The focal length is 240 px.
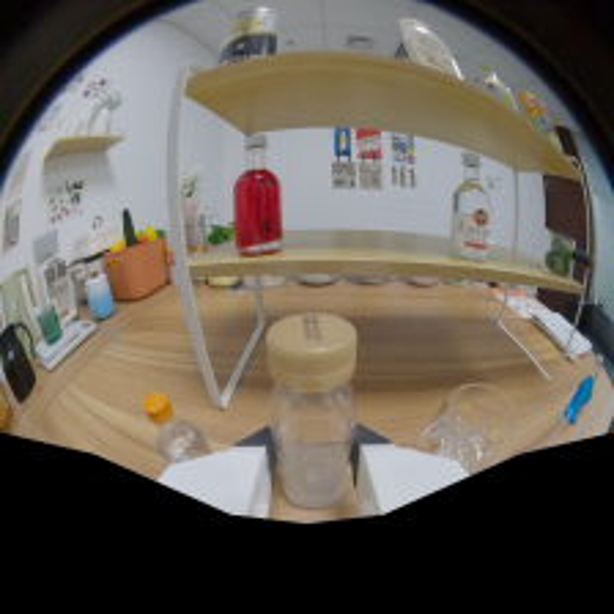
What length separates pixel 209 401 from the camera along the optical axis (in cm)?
24.5

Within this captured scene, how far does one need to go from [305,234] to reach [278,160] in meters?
1.825

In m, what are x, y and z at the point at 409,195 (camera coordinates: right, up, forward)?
(0.864, 0.950, 1.724)

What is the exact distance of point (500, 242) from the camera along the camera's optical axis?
5.753 ft

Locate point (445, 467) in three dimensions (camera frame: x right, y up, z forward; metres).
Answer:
(0.050, -0.058, 0.061)

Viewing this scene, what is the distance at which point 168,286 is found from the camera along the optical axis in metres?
0.640

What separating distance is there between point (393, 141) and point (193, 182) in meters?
1.580

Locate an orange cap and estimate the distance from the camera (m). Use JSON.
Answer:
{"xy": [160, 407], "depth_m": 0.115}

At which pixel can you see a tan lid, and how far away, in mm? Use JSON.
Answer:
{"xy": [311, 346], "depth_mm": 81}

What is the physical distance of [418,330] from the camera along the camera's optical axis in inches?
14.87

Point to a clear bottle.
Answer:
(470,212)

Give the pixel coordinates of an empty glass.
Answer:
(472,426)

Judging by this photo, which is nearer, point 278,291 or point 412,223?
point 278,291

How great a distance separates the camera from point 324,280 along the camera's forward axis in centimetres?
58.8

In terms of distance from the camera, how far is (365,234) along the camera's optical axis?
29.2cm

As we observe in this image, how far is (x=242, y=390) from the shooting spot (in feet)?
0.867

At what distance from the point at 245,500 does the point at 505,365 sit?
385mm

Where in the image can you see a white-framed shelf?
(371,253)

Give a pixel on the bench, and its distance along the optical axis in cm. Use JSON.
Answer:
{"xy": [124, 398], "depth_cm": 22.7}

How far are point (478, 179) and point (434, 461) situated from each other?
21.3 centimetres

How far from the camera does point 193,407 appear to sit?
0.234m

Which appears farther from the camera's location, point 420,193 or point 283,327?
point 420,193

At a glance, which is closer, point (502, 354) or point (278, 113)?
point (278, 113)
